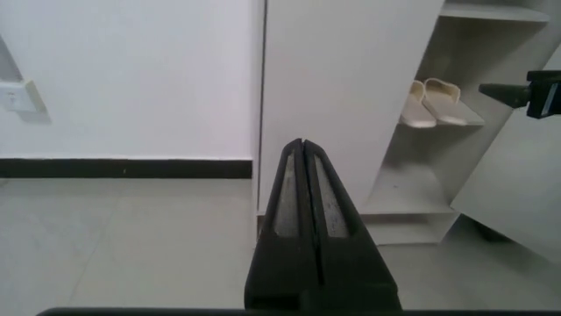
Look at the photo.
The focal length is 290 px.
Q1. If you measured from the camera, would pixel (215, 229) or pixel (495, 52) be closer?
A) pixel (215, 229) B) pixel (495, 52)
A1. B) pixel (495, 52)

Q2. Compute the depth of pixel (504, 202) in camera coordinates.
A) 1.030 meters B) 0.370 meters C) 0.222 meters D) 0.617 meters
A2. D) 0.617 meters

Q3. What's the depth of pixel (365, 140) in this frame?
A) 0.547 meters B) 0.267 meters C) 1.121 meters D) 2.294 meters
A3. A) 0.547 meters

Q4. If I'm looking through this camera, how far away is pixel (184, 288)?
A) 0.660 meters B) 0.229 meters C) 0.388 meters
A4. A) 0.660 meters

